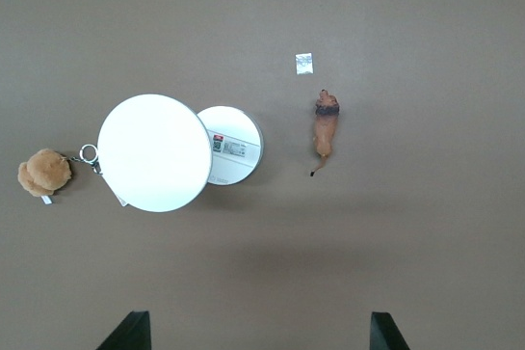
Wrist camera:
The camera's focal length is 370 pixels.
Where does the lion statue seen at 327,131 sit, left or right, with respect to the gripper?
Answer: right
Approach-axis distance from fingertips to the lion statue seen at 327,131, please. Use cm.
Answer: 37.7
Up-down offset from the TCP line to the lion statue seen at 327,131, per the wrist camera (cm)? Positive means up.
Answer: +9.8
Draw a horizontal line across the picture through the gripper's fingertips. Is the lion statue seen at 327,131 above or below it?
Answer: above
